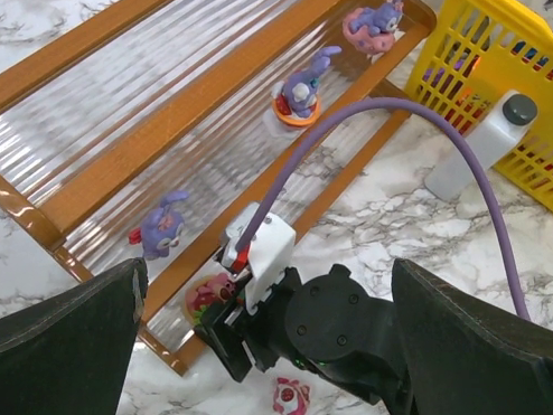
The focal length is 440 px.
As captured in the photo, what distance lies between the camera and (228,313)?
0.36m

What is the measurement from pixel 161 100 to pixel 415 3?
1.239 feet

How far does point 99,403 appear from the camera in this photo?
0.373 ft

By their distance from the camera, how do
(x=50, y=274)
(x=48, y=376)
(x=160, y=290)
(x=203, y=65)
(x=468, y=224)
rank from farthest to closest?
(x=468, y=224)
(x=50, y=274)
(x=160, y=290)
(x=203, y=65)
(x=48, y=376)

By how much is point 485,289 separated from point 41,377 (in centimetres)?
60.1

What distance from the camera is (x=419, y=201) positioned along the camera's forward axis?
62.2 centimetres

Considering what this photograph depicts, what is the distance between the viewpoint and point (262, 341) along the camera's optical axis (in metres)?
0.38

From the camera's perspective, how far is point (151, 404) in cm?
46.9

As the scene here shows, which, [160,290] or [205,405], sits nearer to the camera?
[160,290]

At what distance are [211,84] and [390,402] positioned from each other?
0.25m

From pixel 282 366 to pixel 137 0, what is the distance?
397 millimetres

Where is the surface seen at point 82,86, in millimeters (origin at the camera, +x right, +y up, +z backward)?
(-127, 79, -288)

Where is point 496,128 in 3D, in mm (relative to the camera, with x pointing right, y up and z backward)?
(248, 90, -486)

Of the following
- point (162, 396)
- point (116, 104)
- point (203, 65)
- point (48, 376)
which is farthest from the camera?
point (162, 396)

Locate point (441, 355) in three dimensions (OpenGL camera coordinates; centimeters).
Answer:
(3.9, -3.5, -10.2)

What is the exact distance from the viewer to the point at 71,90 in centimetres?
28.4

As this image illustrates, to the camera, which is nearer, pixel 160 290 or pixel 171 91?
pixel 171 91

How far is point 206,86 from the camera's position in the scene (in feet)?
0.98

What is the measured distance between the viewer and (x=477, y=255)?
60.3 cm

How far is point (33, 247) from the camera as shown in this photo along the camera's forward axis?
518 mm

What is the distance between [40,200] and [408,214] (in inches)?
19.10

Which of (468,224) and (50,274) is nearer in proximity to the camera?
(50,274)

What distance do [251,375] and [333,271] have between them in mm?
254
